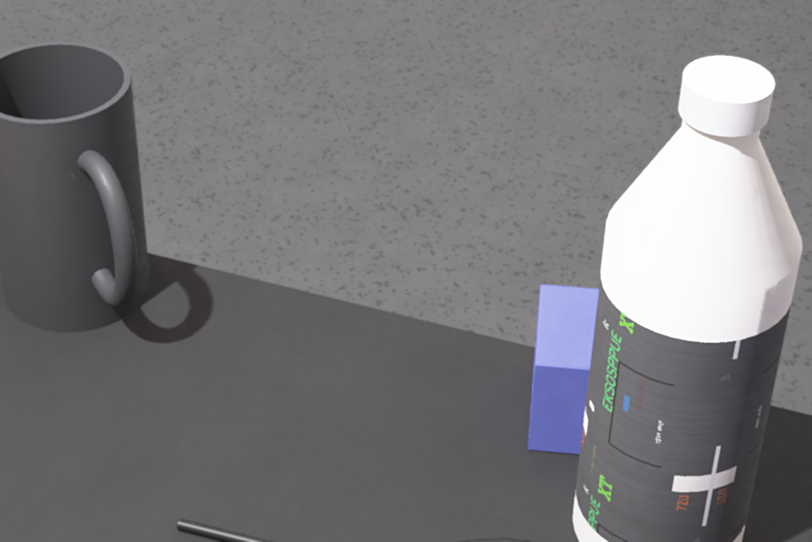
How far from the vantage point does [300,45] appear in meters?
2.41

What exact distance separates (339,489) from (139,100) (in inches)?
65.38

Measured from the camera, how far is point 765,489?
0.70 metres

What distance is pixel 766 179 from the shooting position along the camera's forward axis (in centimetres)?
56.6

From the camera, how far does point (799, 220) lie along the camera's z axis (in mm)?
2093

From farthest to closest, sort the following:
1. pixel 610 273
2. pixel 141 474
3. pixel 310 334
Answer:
pixel 310 334 → pixel 141 474 → pixel 610 273

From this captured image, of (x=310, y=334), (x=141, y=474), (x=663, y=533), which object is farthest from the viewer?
(x=310, y=334)

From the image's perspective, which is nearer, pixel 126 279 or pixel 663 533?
pixel 663 533

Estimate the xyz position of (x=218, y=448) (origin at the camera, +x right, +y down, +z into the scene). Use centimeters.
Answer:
(-8.0, 7.6, 71.2)

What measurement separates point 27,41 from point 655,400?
1.95 meters

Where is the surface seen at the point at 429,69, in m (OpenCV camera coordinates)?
(0.033, -0.287, 2.369)

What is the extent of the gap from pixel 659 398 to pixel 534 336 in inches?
51.39

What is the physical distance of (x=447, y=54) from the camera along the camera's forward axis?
7.880 feet

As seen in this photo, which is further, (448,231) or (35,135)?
(448,231)

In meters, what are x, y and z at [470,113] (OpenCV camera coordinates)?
(0.089, -0.216, 2.278)

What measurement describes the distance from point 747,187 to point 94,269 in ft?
1.06

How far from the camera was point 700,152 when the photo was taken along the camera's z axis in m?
0.56

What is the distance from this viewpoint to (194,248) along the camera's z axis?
6.631ft

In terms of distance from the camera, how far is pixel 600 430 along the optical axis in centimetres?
63.0

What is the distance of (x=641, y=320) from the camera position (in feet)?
1.91

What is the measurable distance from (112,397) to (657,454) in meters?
0.26

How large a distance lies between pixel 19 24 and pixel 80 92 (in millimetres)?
1750

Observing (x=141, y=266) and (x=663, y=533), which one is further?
(x=141, y=266)
